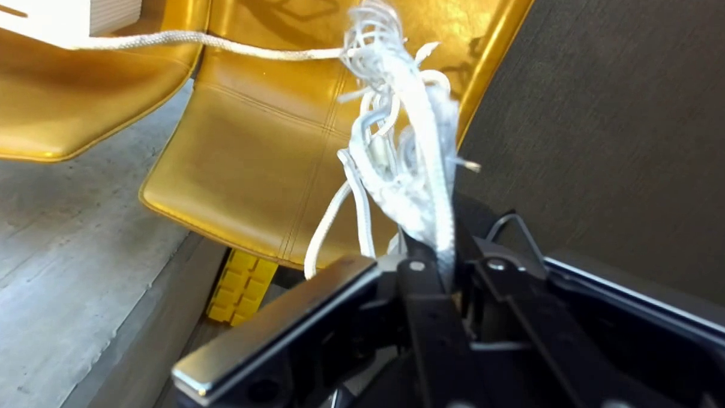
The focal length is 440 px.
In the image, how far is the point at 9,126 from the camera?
48.4 centimetres

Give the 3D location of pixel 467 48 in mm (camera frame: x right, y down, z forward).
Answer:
(154, -227, 645)

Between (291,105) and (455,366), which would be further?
(291,105)

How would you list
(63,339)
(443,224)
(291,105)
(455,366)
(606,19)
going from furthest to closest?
1. (606,19)
2. (291,105)
3. (63,339)
4. (443,224)
5. (455,366)

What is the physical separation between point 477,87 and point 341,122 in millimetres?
214

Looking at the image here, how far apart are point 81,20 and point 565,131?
1423 mm

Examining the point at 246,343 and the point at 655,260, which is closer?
the point at 246,343

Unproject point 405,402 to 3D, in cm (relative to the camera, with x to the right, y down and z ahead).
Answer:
(0.8, 3.7, 8.2)

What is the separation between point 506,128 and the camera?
59.70 inches

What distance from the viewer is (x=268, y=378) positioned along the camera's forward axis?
0.291ft

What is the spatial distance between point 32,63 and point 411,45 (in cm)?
54.0

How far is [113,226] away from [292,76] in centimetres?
38.0

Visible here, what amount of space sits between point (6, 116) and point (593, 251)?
177.7 cm

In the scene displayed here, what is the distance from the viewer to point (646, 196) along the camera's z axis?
5.188 ft

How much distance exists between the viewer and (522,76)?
143.8cm

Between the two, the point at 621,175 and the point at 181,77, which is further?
the point at 621,175

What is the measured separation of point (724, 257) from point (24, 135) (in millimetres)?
2120

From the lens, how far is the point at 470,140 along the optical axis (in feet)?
5.070

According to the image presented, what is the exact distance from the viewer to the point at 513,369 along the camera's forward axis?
90 millimetres

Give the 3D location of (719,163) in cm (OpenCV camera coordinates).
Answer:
(121.8, -13.8, 151.2)

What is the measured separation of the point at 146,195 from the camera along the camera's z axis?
48.6 centimetres

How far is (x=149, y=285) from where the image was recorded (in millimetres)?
655

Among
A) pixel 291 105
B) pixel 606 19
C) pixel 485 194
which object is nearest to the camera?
pixel 291 105
